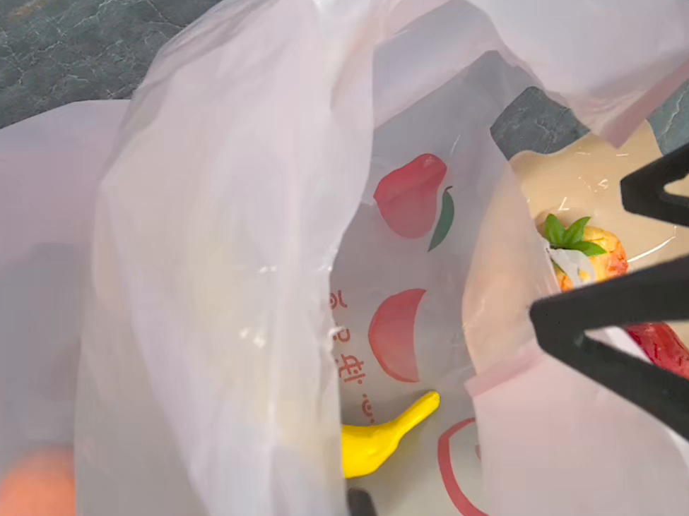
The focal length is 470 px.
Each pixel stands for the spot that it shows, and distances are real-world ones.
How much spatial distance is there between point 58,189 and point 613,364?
1.049 ft

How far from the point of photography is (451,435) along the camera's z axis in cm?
28.0

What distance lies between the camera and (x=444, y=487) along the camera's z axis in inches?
10.64

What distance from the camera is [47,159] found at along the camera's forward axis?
1.006 feet

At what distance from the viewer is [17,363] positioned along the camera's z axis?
280mm

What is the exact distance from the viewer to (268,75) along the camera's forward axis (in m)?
0.088

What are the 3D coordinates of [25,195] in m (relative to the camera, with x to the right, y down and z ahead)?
(-0.206, -0.038, 0.299)

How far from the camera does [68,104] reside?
31.7 cm

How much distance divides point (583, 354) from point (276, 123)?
0.358 ft

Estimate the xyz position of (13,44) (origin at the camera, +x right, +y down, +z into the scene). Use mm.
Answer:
(-228, -138, 318)

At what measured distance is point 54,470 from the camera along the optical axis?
272 millimetres

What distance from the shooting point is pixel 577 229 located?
1.026 feet

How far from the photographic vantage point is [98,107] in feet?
1.050

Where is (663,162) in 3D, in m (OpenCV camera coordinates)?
(0.125, -0.036, 0.192)

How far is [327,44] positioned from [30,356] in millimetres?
281
